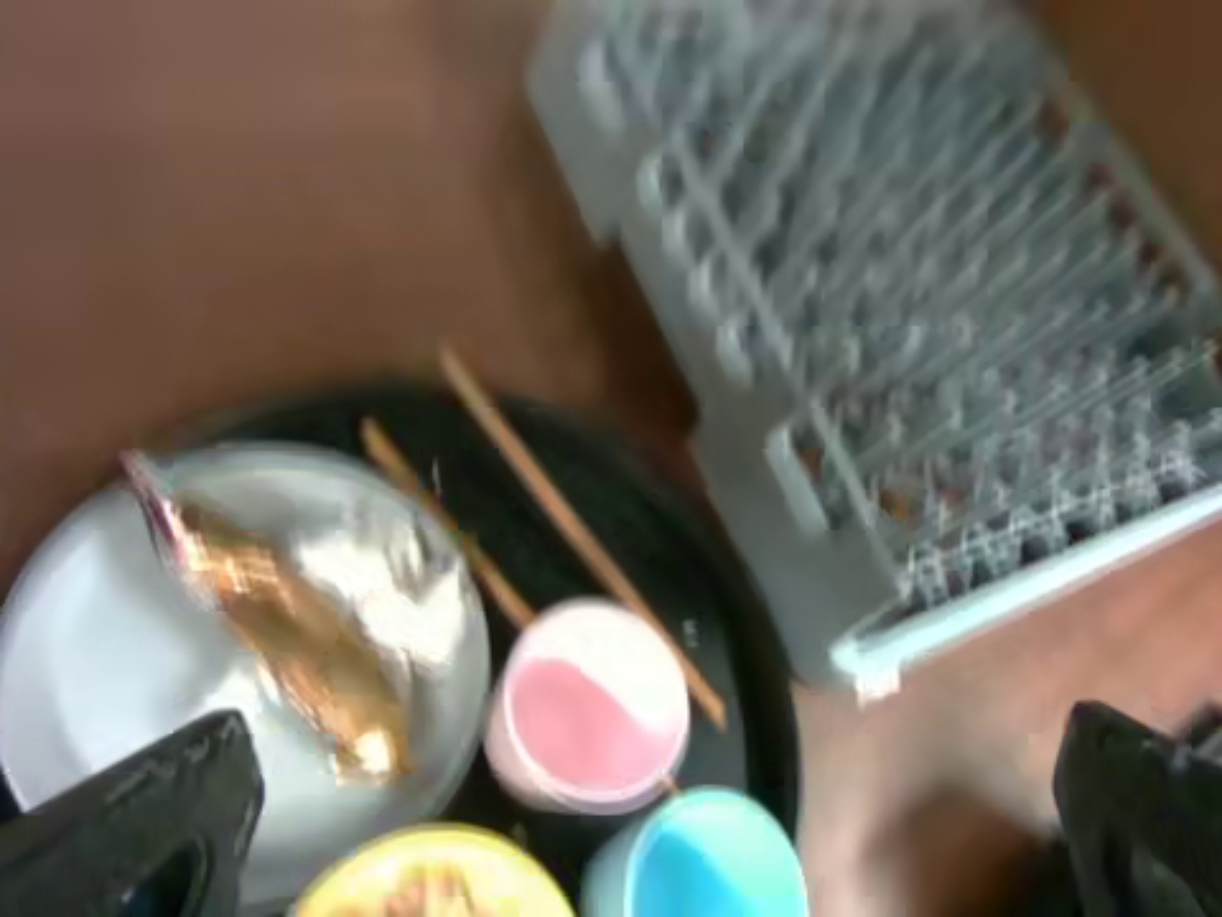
* **the pink cup seen at (591, 701) span across (cm):** 8
* **distance camera to the blue cup seen at (698, 862) (cm):** 35
* **camera depth of the pink cup seen at (591, 701) (cm):** 35
